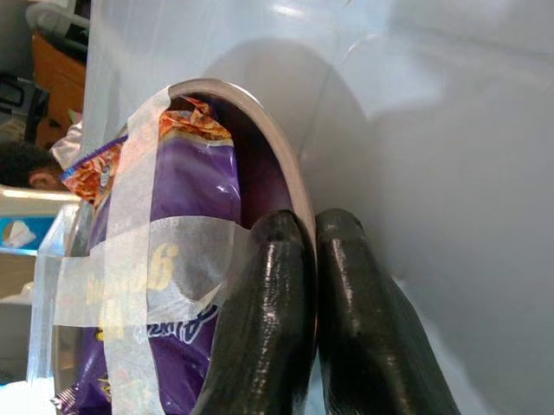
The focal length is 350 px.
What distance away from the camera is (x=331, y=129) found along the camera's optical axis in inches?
4.61

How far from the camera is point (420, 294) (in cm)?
8.7

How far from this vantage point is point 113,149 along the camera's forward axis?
0.171m

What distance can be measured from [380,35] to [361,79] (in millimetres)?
13

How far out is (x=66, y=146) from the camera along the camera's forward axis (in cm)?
94.0

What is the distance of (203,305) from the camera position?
10.5 cm

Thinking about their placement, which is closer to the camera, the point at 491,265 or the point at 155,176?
the point at 491,265

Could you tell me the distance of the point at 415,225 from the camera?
9.0 cm

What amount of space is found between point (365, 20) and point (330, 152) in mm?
43

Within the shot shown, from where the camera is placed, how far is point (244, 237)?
120mm

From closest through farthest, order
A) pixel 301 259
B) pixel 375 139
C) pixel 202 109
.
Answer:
1. pixel 301 259
2. pixel 375 139
3. pixel 202 109

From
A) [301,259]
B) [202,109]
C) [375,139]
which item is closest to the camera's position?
[301,259]

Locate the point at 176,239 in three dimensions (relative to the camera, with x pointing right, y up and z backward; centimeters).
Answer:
(-3.2, -1.1, -11.0)

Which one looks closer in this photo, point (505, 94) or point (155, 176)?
point (505, 94)

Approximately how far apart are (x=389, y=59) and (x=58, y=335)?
0.202 metres

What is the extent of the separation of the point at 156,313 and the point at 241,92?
0.249ft

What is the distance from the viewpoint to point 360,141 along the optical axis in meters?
0.108

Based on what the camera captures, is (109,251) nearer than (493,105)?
No

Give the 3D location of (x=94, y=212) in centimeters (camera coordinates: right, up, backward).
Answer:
(-9.7, -0.5, -18.6)

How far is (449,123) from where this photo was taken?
88mm

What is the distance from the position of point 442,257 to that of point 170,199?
0.275 feet

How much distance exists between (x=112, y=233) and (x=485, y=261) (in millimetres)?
127

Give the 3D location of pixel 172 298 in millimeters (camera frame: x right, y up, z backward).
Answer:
(-31, -28, -104)
